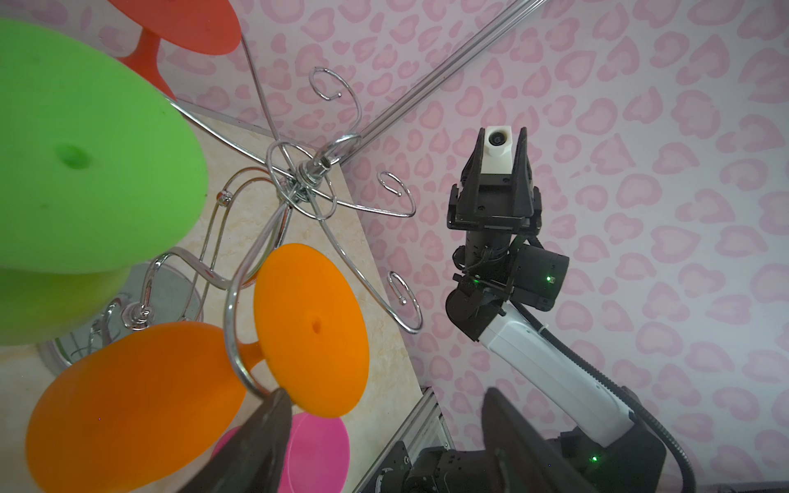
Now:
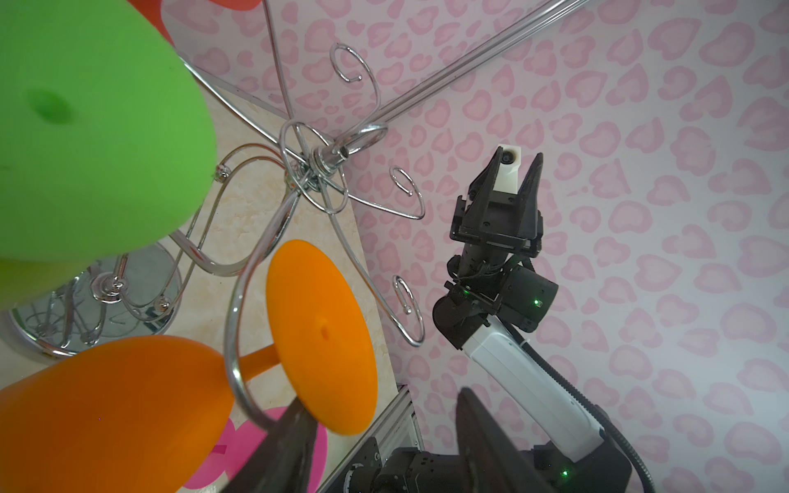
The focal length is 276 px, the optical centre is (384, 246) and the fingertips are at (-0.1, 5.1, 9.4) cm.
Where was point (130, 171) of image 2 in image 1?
[132, 198]
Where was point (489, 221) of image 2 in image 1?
[484, 205]
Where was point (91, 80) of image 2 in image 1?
[100, 131]
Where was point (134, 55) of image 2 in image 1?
[129, 106]
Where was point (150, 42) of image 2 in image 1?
[140, 93]
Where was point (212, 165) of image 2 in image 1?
[207, 188]
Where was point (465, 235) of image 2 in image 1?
[462, 223]
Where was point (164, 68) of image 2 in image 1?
[158, 114]
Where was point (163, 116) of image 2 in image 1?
[156, 152]
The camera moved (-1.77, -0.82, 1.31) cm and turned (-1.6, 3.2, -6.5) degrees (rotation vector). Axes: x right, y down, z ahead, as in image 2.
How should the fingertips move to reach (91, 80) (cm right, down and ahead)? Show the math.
Match in image 1: (100, 131)
Lens distortion: small, but non-square pixels can throw off triangulation
Depth by eye ~ 7.5 cm
Right of the camera ~ -8.0 cm
Down from the camera ~ -4.3 cm
Offset = (right, down, depth) - fingertips = (-8.0, -4.3, 7.5) - (-0.1, 5.1, 9.4) = (-7.9, -9.4, -1.9) cm
Between the fingers? no
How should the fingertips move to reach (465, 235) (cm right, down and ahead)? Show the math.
Match in image 1: (462, 223)
Lens distortion: small
With the camera's turn undone = (462, 223) rotated by (1.6, -3.2, 6.5) degrees = (448, 224)
Parallax in x = 448 - 465 = -17 px
Pixels from centre = 448 - 384 = 64 px
Depth = (focal length * move right - pixels from centre * move ahead) / parallax = (276 * (-1.77) - 64 * 1.31) / (-17) = (-488.52 - 83.84) / (-17) = -572.36 / (-17) = 33.7 cm
Right of the camera = (x - centre x) * depth / focal length = (465 - 384) * 33.7 / 276 = 9.9 cm
Down from the camera = (y - centre y) * depth / focal length = (235 - 246) * 33.7 / 276 = -1.3 cm
Offset = (right, down, depth) - fingertips = (9.9, -1.3, 33.7) - (-0.1, 5.1, 9.4) = (10.0, -6.4, 24.3) cm
Between the fingers? no
